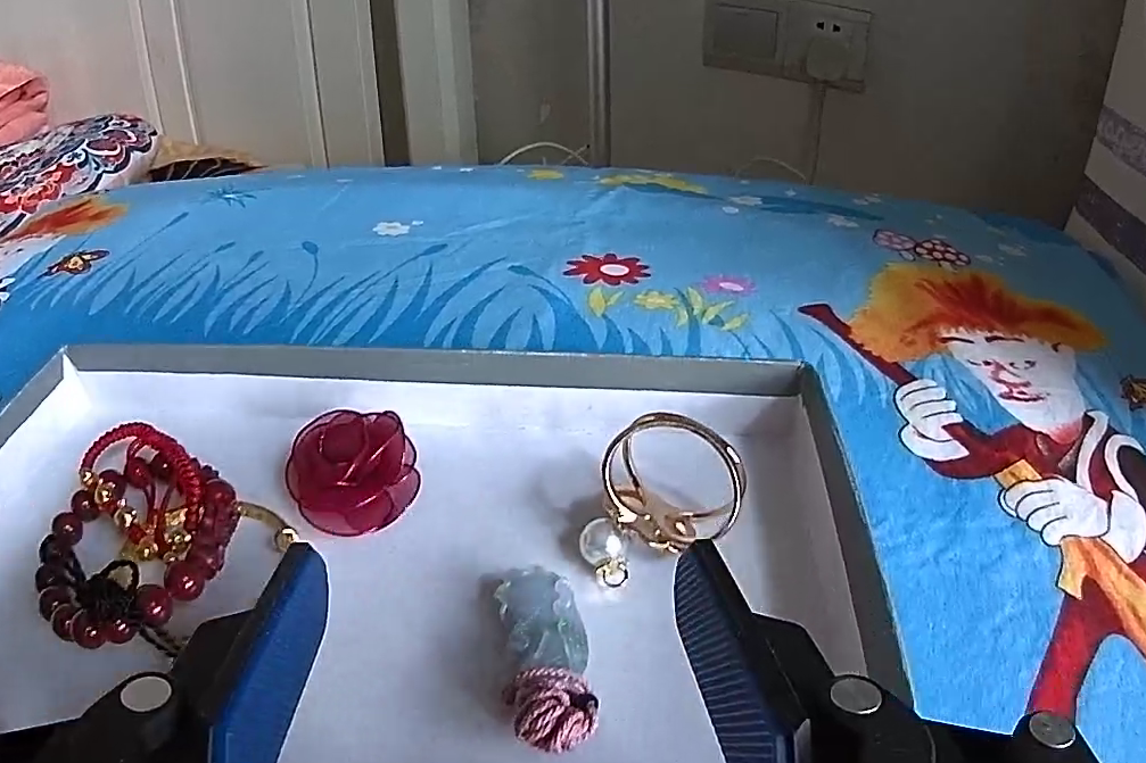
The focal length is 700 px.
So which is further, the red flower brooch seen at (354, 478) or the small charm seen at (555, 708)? The red flower brooch.
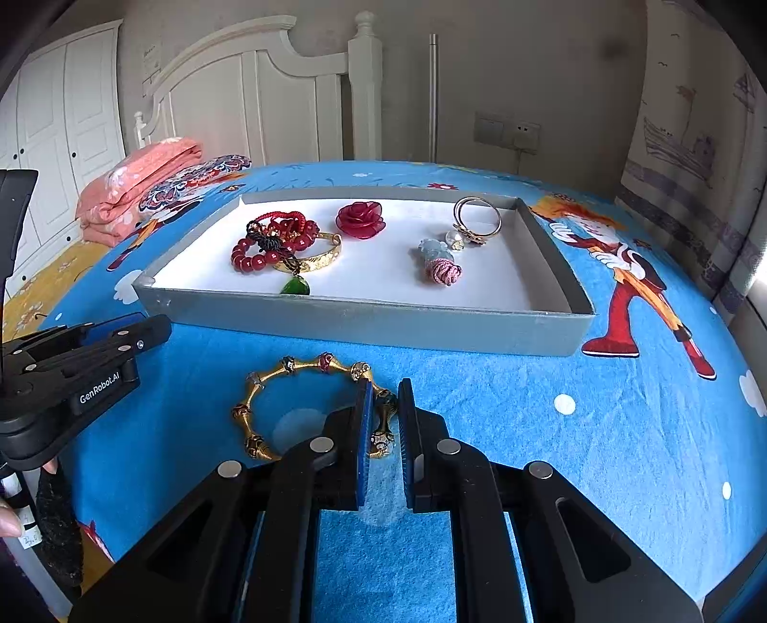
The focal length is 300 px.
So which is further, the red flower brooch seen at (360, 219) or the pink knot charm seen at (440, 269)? The red flower brooch.
